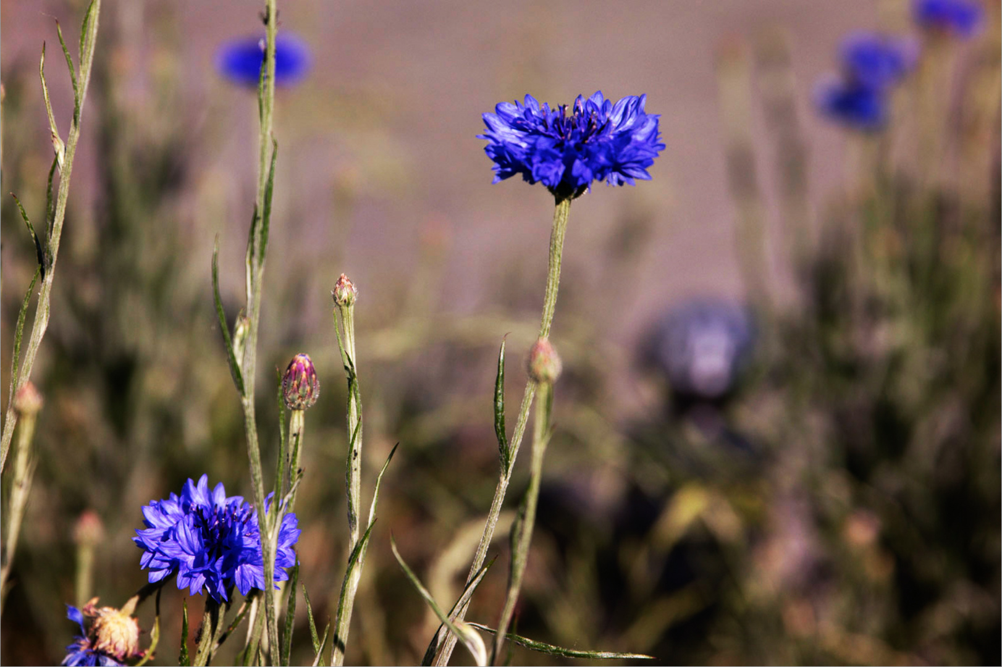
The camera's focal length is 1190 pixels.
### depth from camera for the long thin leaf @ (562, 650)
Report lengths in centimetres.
26.7 centimetres

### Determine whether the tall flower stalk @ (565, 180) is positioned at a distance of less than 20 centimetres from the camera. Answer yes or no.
no

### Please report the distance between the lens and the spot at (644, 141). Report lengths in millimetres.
285 millimetres

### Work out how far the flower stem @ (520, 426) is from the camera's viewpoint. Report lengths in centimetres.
27.1 centimetres

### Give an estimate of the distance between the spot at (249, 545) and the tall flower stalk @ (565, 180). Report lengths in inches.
4.4 inches

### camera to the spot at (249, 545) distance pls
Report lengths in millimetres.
276 millimetres

